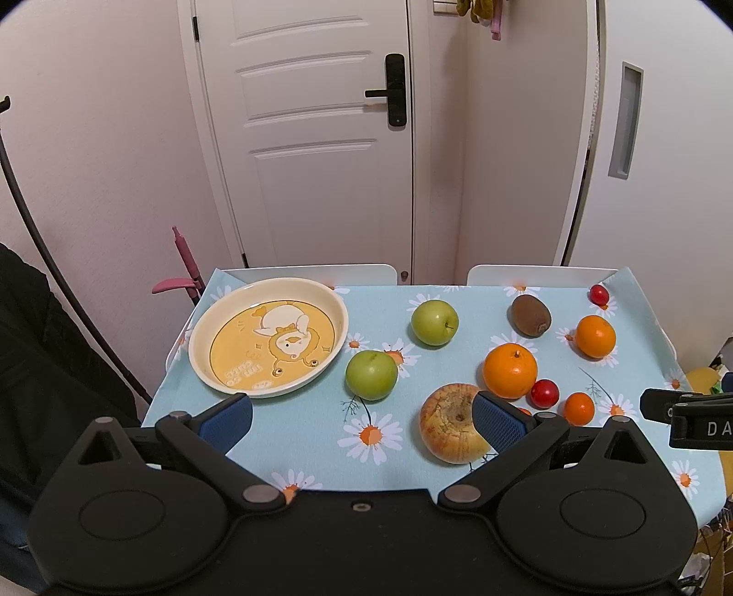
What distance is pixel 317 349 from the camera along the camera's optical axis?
40.4 cm

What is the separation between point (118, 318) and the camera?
76.3cm

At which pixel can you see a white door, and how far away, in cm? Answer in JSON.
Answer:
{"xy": [311, 137], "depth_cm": 112.4}

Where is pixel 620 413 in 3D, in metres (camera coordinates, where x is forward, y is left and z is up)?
(0.304, -0.297, -0.110)

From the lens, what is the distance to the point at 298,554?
45 mm

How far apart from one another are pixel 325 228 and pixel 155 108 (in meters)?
0.836

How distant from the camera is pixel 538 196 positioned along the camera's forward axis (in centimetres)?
57.0

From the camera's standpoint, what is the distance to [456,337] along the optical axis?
16.36 inches

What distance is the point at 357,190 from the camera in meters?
1.263

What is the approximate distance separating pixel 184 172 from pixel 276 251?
55.1 centimetres

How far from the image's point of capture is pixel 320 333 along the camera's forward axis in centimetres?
42.4

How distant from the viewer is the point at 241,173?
1221mm

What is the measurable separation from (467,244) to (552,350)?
0.899 m

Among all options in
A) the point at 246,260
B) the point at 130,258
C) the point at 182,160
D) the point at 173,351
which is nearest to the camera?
the point at 173,351

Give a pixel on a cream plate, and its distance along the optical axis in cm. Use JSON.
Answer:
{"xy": [201, 330], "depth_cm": 40.8}

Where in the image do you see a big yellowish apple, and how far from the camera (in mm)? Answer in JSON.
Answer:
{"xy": [446, 424], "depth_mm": 267}

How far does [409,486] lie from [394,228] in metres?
1.206

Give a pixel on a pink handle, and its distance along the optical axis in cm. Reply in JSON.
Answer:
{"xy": [186, 254], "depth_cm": 58.0}

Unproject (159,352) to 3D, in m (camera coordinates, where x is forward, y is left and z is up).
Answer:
(0.959, 0.660, -0.112)

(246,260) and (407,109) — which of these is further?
(246,260)

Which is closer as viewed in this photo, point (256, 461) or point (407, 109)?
point (256, 461)
